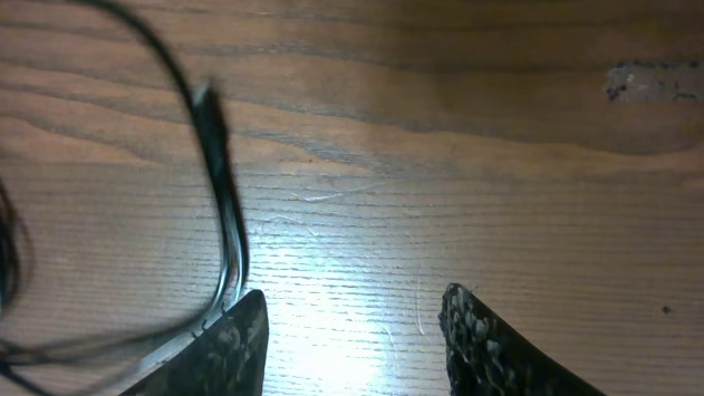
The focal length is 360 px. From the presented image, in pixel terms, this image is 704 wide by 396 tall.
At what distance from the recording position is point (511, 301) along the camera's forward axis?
0.586 ft

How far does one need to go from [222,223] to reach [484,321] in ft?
0.45

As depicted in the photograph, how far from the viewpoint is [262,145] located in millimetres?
167

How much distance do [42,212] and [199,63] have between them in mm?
115

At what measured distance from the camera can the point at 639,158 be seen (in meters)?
0.16

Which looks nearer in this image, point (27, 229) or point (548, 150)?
point (548, 150)

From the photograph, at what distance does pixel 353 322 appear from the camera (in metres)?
0.19

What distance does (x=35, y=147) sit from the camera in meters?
0.17

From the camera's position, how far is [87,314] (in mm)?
194

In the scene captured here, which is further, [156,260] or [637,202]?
[156,260]

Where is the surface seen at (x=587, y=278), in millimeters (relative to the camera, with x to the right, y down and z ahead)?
(113, 38, 174)

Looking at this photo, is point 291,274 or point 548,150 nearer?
point 548,150

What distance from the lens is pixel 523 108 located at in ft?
0.52

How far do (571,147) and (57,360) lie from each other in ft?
0.96

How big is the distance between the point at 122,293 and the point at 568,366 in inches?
9.28

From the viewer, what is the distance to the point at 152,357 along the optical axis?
0.650ft

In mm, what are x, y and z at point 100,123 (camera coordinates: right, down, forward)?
(-119, -36, 169)

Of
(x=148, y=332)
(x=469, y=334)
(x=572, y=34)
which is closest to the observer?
(x=469, y=334)

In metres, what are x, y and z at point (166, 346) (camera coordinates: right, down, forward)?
(-0.101, 0.081, 0.196)

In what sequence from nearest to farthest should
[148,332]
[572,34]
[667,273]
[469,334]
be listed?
[469,334]
[572,34]
[667,273]
[148,332]

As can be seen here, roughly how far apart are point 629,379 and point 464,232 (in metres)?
0.12

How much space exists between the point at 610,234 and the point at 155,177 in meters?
0.22

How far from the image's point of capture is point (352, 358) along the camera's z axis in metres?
0.19
